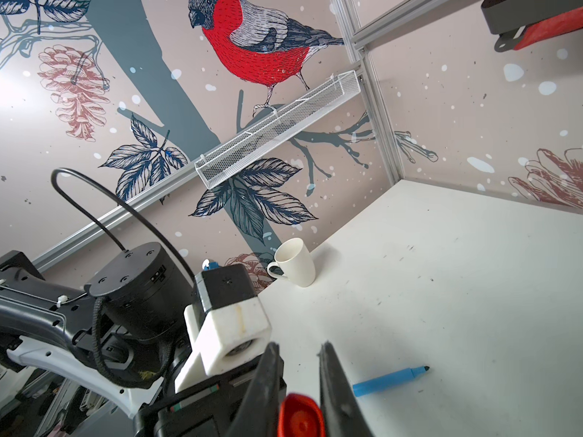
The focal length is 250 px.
**Question:** From the wrist camera, does the blue pen show up left or right of the gripper?
**Answer:** Right!

**Question:** Work out how far the red cap is from the camera's viewpoint.
**Answer:** I'd say 6.5 cm.

**Question:** In gripper-forward terms, how far away is the blue pen from the tips?
**Answer:** Around 16.9 cm forward.

